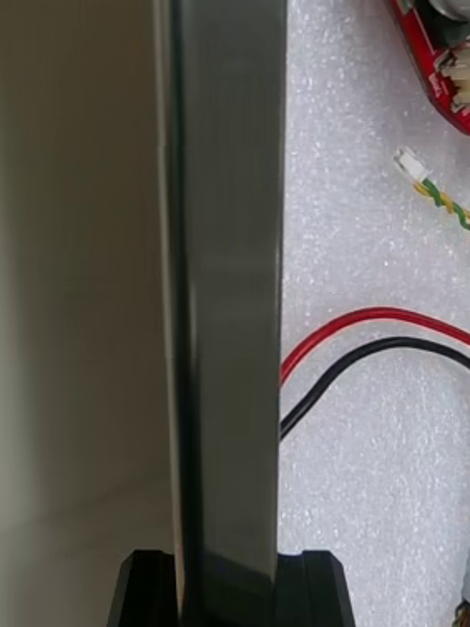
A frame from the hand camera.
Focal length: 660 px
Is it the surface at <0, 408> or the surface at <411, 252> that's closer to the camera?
the surface at <0, 408>
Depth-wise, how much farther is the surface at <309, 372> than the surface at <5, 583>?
30 millimeters
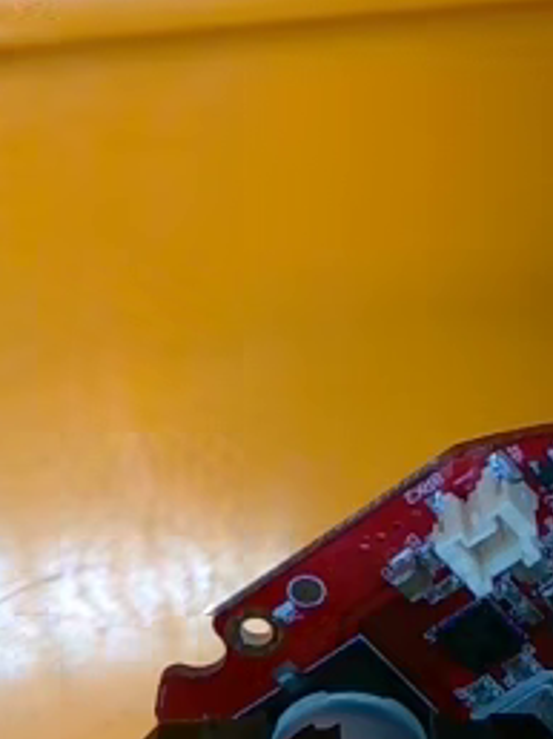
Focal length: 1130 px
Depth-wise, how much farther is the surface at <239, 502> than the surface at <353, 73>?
48 millimeters
